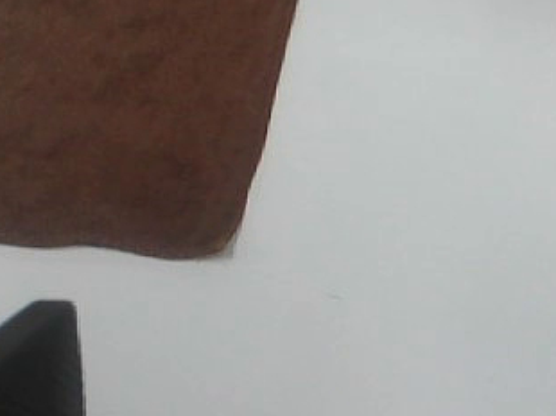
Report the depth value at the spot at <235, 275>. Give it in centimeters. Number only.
40.1
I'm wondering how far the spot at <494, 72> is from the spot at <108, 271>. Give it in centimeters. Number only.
21.4
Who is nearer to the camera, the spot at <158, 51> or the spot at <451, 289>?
spot at <451, 289>
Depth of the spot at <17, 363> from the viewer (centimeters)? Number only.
10.3
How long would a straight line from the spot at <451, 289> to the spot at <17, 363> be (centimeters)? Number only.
30.2
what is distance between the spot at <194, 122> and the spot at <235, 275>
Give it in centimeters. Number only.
9.2
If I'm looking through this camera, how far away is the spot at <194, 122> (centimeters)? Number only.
45.3
